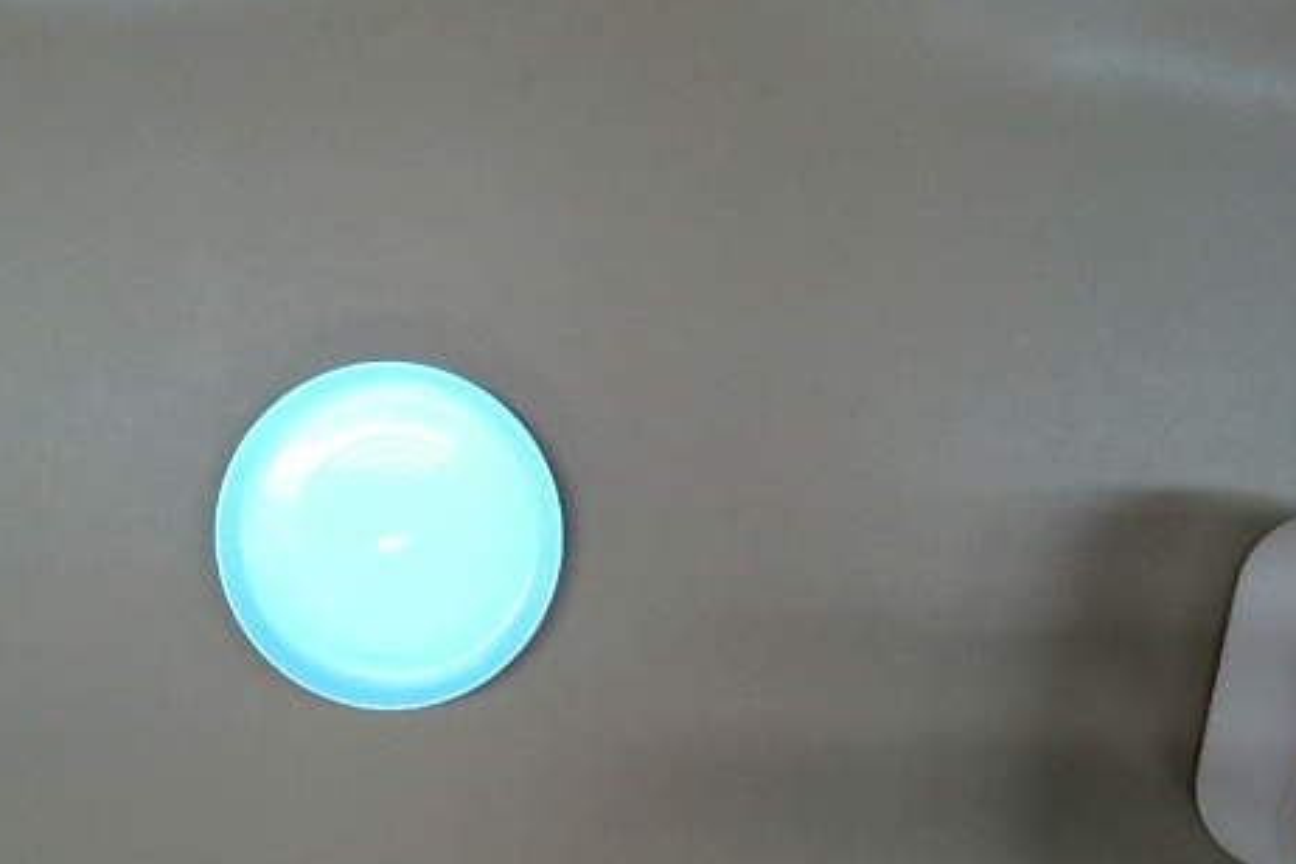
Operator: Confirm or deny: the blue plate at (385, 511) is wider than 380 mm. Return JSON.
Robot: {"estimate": false}
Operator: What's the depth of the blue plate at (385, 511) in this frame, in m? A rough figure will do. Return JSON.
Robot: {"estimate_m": 0.59}
